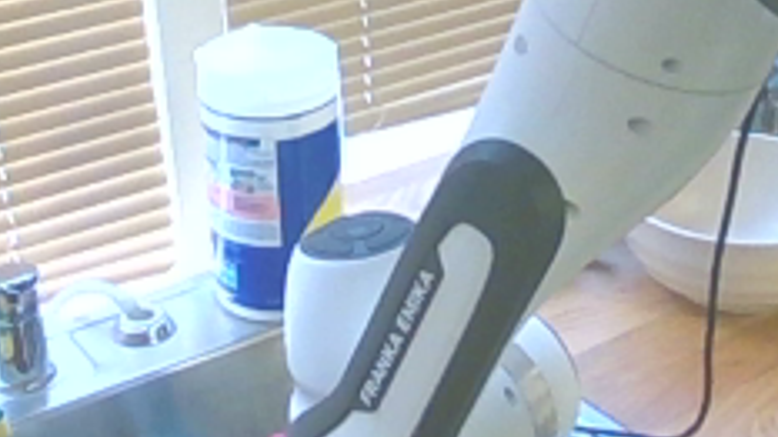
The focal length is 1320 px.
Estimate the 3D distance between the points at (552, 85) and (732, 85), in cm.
7.4
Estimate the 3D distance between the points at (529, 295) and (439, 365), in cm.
5.6
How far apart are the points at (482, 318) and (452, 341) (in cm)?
2.1
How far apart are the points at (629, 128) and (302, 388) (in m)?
0.299
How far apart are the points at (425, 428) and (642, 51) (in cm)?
20.1
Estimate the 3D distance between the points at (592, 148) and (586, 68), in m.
0.034
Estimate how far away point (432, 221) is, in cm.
58.4
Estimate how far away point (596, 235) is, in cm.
57.0
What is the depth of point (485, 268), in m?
0.572
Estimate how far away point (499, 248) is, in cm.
56.4
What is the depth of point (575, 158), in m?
0.557
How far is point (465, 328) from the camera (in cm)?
58.4
